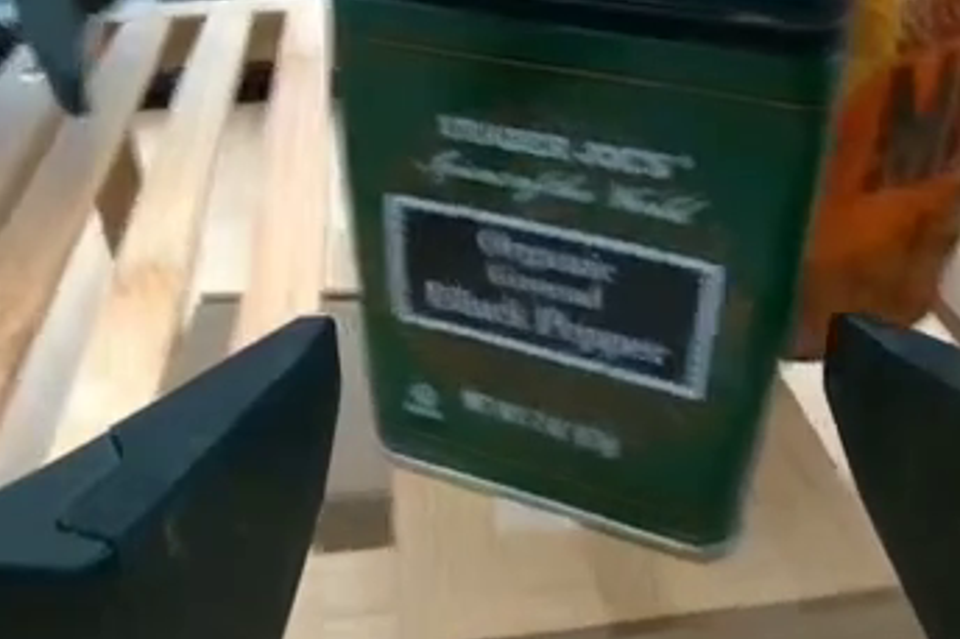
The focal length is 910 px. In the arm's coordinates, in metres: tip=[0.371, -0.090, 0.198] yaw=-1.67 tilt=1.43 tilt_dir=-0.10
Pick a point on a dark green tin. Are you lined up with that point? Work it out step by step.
Dark green tin: pixel (593, 40)
Spot straight below the gripper: (584, 366)
Error right in the picture ~ -0.001 m
Error up in the picture ~ 0.005 m
Picture right, in the arm's axes = (cos(yaw), sin(yaw)) = (cos(-1.67), sin(-1.67)) = (-0.099, -0.995)
Picture up, in the arm's axes = (-sin(yaw), cos(yaw)) = (0.995, -0.099)
Move = error right * picture right + error up * picture up = -0.001 * (-0.099, -0.995) + 0.005 * (0.995, -0.099) = (0.005, 0.001) m
Goal = tip + move = (0.371, -0.090) + (0.005, 0.001) = (0.376, -0.089) m
Length of the move = sqrt(0.005**2 + 0.001**2) = 0.005 m
Lined up (within 0.02 m)? 0.005 < 0.02, so yes
